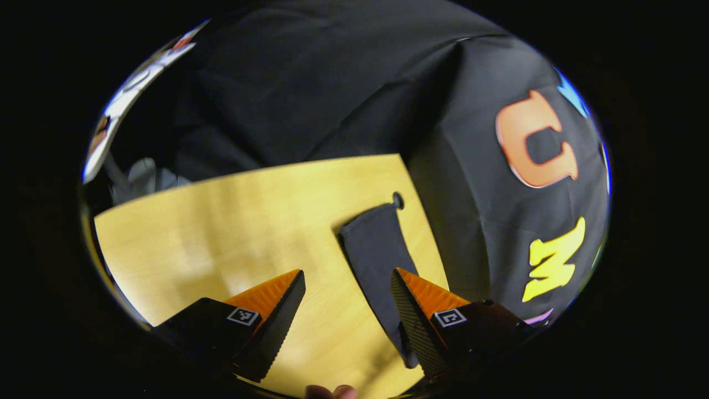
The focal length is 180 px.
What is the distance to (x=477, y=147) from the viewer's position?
1.303ft

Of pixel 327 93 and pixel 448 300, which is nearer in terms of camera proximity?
pixel 448 300

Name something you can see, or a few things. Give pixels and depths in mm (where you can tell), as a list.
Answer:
- table (397, 199): 469 mm
- jeans (376, 249)

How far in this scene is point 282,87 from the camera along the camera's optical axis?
1.287 ft

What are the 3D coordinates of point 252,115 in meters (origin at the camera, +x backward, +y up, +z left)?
(-0.452, 0.324, 0.332)

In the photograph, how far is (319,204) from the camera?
296 mm

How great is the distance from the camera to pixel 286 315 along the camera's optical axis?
0.09 meters

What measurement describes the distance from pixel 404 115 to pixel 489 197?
397 millimetres

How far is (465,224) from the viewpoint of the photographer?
48.7cm

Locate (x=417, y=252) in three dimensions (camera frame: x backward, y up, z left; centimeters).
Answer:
(-48.4, -17.1, -19.2)

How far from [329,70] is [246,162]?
0.51 meters

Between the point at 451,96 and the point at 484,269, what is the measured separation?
2.166 ft

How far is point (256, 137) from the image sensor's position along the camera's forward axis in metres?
0.53

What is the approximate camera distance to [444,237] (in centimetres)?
55.2

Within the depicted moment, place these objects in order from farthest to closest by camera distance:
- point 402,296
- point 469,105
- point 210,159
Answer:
point 210,159 > point 469,105 > point 402,296

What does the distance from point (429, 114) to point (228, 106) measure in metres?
0.65

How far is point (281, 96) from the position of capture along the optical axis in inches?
16.58

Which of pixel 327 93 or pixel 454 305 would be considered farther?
pixel 327 93
